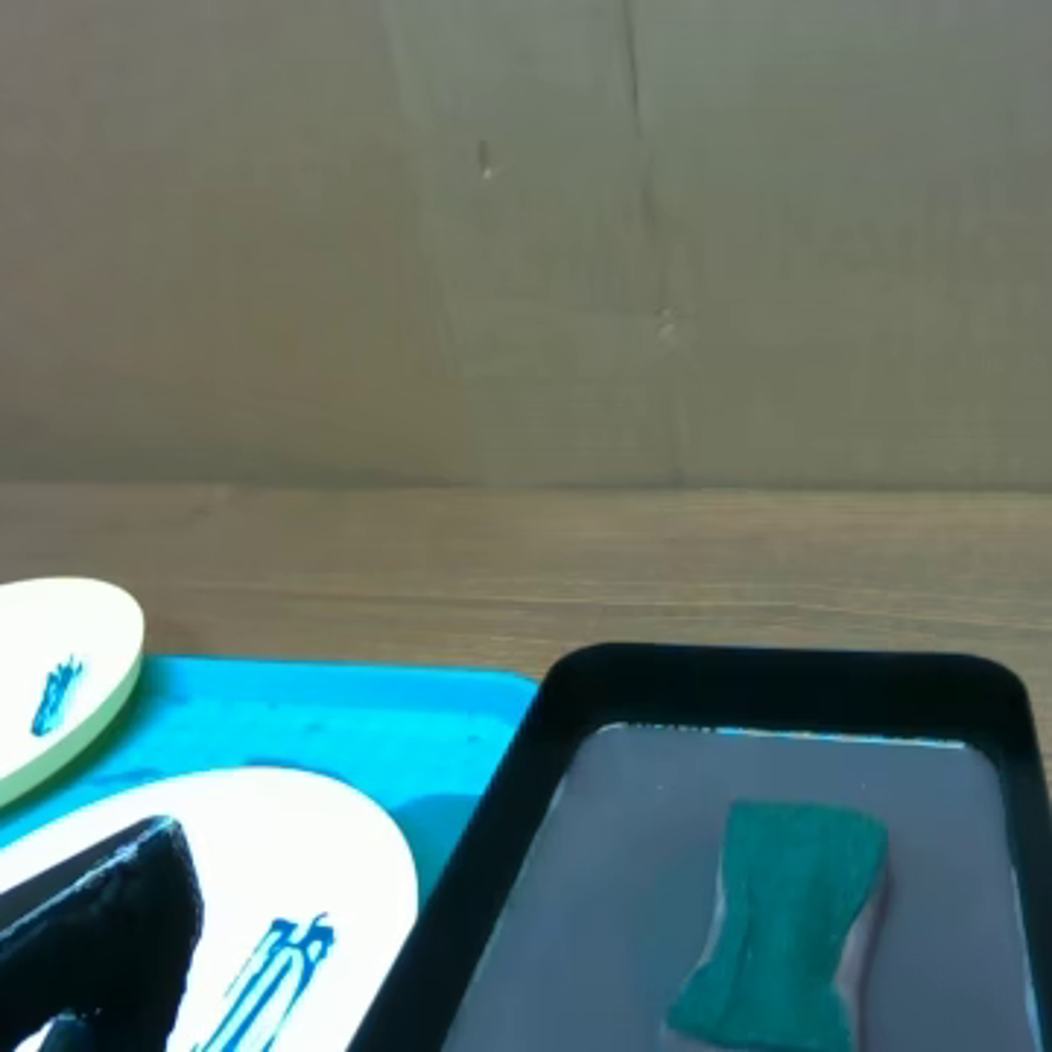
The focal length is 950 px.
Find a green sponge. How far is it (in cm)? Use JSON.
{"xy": [775, 983], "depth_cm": 26.0}
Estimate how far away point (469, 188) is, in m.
0.601
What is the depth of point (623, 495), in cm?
65.4
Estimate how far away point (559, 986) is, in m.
0.293
